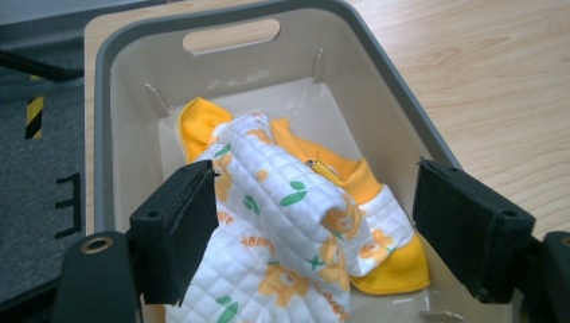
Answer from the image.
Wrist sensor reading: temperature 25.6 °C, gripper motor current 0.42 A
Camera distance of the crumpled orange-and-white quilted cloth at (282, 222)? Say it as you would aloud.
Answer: fourteen centimetres
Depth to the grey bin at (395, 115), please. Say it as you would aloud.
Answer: twenty centimetres
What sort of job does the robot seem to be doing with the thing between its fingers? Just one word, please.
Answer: Grasping
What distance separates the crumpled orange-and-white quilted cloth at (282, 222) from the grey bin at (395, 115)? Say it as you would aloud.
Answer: twelve centimetres
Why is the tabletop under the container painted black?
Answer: It isn't black; the tabletop has a light wood-grain look.
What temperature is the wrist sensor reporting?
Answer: 25.6 °C
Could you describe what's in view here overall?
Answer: A grey-beige plastic bin with a darker rim sits on a light wood-grain table, holding a crumpled white quilted garment with orange flowers, green leaves and yellow-orange trim. Two dark gripper fingers reach in from the lower left and right. A dark grey floor with a bit of yellow-and-black striped marking shows at the left.
